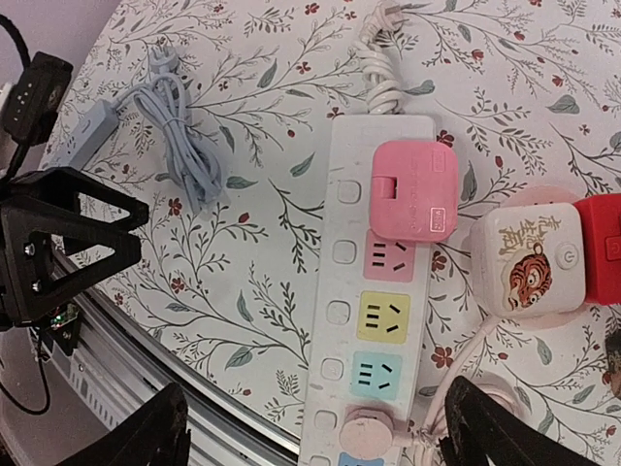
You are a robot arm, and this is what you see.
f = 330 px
Please say whether the pink cube socket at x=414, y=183 is too wide for gripper fingers that open to 1.1 in. Answer yes or no.
Answer: yes
Camera directions only: what left/right, up/down and forward/back move takes the plug at x=165, y=58 to the pink cube socket at x=414, y=183?
Answer: right: 9.3 in, then down: 6.8 in, then back: 5.0 in
